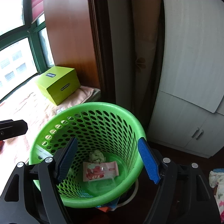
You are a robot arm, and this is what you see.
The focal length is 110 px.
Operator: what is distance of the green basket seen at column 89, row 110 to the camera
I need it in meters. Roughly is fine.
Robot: 0.32 meters
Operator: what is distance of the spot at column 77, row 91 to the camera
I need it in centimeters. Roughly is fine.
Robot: 42 centimeters
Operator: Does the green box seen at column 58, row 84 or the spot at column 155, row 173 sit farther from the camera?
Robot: the green box seen at column 58, row 84
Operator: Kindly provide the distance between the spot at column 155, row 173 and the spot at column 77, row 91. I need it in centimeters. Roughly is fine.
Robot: 42 centimeters
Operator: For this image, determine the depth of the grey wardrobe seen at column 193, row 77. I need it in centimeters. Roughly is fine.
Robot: 37 centimeters
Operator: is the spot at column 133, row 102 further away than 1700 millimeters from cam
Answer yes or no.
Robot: no
